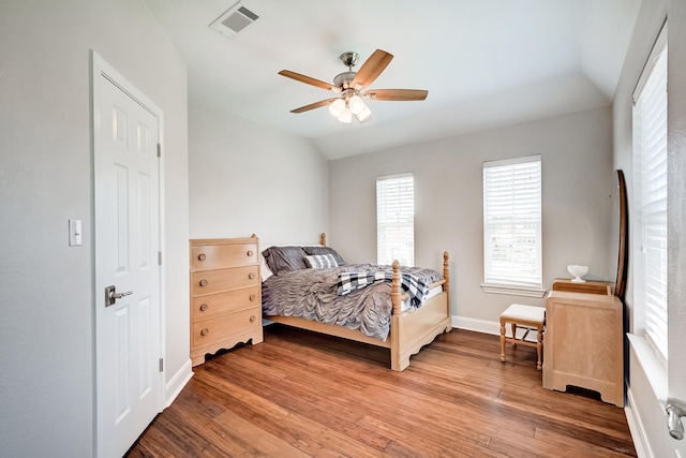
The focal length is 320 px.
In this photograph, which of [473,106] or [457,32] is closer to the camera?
[457,32]

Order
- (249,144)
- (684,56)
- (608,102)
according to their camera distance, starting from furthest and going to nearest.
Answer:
(249,144) > (608,102) > (684,56)

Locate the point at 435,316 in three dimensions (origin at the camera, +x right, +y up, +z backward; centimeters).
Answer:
(105, -99, -362)

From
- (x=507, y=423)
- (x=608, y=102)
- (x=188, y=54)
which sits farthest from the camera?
(x=608, y=102)

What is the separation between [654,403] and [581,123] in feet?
9.24

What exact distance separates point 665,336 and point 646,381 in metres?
0.25

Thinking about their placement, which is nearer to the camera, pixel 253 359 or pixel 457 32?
pixel 457 32

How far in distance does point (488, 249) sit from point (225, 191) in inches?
130

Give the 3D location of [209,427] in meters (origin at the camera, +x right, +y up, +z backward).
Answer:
(-0.86, -1.28, -2.07)

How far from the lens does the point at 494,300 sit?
3852 millimetres

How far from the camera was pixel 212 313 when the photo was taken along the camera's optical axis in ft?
10.4

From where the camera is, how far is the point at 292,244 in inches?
188

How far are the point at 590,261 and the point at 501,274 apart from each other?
0.87 metres

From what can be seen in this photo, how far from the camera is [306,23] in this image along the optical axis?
224 cm

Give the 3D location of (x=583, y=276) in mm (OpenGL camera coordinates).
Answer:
(2479, -486, -3297)

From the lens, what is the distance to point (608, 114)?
320 cm

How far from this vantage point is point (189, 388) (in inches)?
101

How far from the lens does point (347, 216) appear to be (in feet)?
16.9

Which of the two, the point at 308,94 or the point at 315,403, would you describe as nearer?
the point at 315,403

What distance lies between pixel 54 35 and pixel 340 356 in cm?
310

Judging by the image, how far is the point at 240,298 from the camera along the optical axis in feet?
11.2

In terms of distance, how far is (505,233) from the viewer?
3.80 m

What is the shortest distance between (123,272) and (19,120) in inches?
36.4
